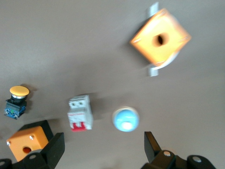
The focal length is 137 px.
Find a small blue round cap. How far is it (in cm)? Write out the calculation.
Pixel: (125, 119)
Endpoints: (121, 108), (131, 131)
Size in pixels = √((131 - 121)² + (131 - 108)²) = 25 px
True size ≈ 6.3 cm
Distance = focal length × true size / size in pixels = 137 × 6.3 / 25 = 34.5 cm
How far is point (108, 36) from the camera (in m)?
0.312
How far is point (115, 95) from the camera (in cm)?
35.5
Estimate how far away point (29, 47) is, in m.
0.319
